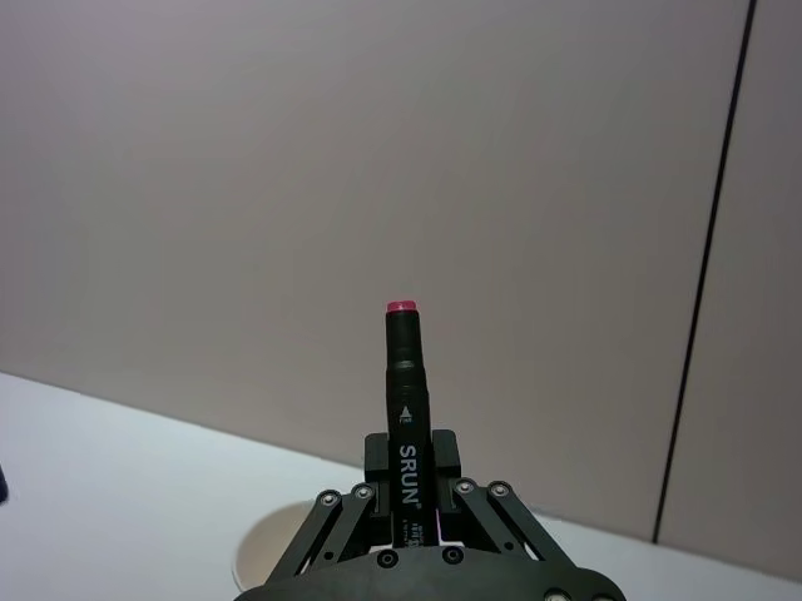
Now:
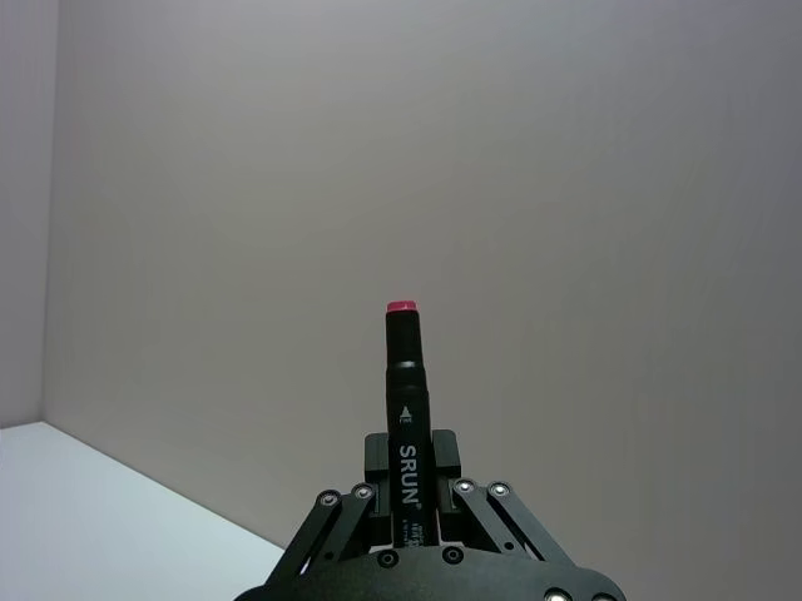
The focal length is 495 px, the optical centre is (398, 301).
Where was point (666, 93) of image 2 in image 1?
out of view
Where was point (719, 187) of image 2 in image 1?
[557, 58]
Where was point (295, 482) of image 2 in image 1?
[241, 364]
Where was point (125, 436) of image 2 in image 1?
[78, 352]
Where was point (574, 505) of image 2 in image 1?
[464, 342]
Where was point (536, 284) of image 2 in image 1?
[417, 163]
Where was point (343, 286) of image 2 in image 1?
[250, 184]
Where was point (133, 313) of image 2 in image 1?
[52, 237]
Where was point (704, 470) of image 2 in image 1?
[556, 299]
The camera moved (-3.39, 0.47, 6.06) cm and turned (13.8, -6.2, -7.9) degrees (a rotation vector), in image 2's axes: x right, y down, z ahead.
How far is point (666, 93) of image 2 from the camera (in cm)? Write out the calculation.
Same point in image 1: out of view, so can't triangulate
Depth by eye ≈ 34.1 cm
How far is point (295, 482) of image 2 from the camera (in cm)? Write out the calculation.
Same point in image 1: (241, 364)
Lens distortion: small
Corrected for the turn = (241, 364) rotated by (-13.8, 6.2, 7.9) degrees = (276, 468)
Shift in x = 276 − 295 = -19 px
Pixels from centre = 276 − 398 = -122 px
Depth = (focal length × move right − pixels from centre × move ahead) / shift = (495 × (-3.39) − (-122) × 6.06) / (-19) = (-1678.05 − (-739.32)) / (-19) = -938.73 / (-19) = 49.4 cm
